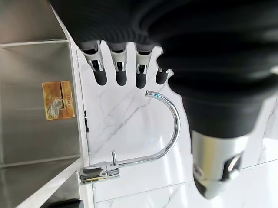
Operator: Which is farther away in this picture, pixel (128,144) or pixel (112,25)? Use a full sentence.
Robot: Looking at pixel (128,144) and pixel (112,25), the one further back is pixel (128,144).
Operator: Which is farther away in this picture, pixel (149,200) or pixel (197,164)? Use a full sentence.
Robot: Looking at pixel (149,200) and pixel (197,164), the one further back is pixel (149,200).
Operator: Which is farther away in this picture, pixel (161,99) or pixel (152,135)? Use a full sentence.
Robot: Looking at pixel (161,99) and pixel (152,135), the one further back is pixel (152,135).
